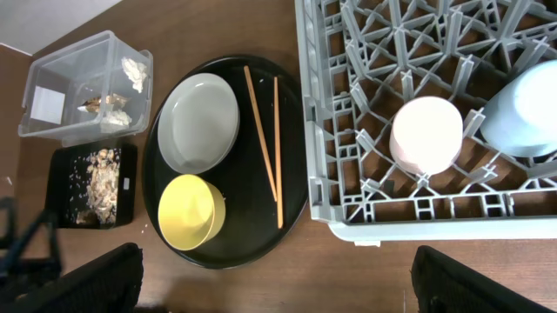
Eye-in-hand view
Could you estimate how far the surface at (x=297, y=136) is from the camera, in centimeters? No need to be exact.
Answer:
44
does the surface at (x=436, y=157) sit further than 58 centimetres away from the lens
Return a boolean.
Answer:
false
Is the surface at (x=417, y=56) more in the foreground than the surface at (x=65, y=136)? Return a boolean.
Answer:
true
what depth is the surface at (x=422, y=253) at
Report lengths in centimeters. No need to be exact.
Answer:
9
I'm checking: the surface at (x=171, y=215) further than 80 centimetres from the camera? Return a boolean.
Answer:
false
Where along the depth axis is the surface at (x=191, y=129), counting from the camera, in centimeters? No need to be exact.
Answer:
54
